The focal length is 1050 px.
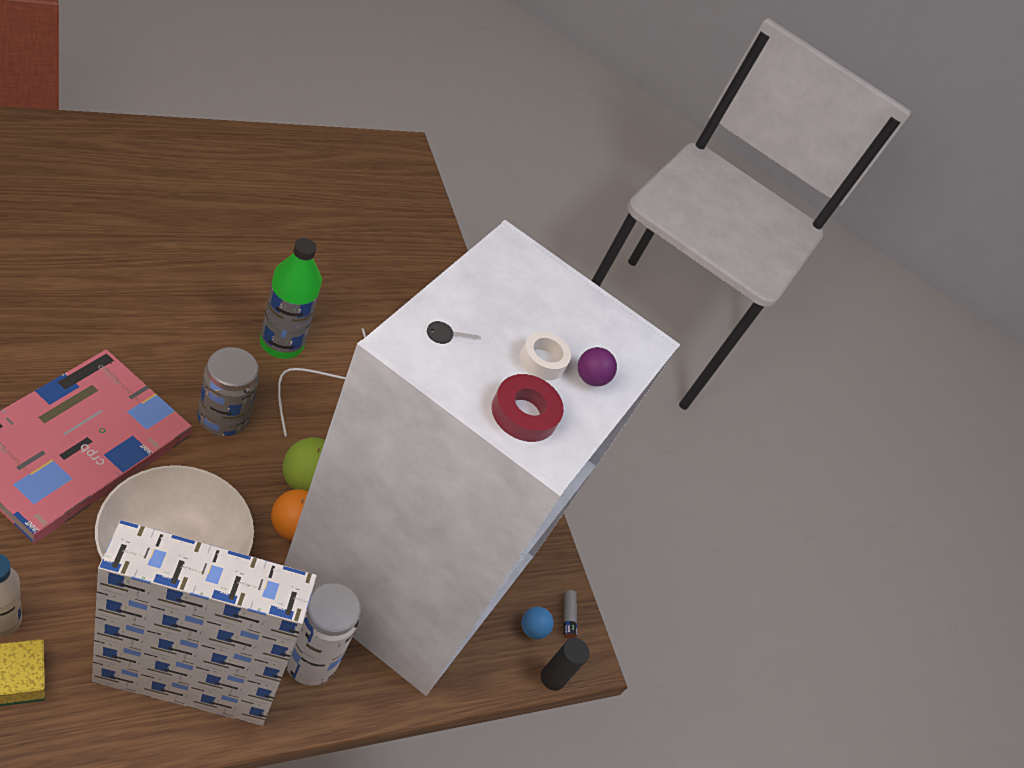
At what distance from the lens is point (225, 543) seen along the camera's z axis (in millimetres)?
1336

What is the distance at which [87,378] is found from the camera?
1.410 m

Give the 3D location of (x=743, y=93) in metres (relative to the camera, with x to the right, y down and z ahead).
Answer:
(0.596, -0.747, 2.691)

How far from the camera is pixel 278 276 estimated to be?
1459mm

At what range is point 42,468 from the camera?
1.310 m

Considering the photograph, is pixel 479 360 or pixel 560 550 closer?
pixel 479 360

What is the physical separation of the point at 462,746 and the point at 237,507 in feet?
3.168

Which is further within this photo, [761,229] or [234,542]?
[761,229]

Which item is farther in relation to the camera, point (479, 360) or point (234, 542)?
point (234, 542)

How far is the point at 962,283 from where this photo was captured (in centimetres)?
355.8

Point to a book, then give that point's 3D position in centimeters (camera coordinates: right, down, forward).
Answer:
[79, 442], at (-55.7, 7.5, 134.8)

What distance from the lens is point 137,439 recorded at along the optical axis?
1.378 meters

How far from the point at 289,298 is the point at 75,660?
545 millimetres

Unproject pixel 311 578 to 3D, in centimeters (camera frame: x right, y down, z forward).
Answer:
(-20.2, 19.6, 105.6)

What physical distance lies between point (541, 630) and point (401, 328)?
0.543 m

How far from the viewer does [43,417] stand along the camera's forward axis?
53.28 inches

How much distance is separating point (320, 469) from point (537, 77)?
9.021 feet

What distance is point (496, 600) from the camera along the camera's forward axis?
142.3cm
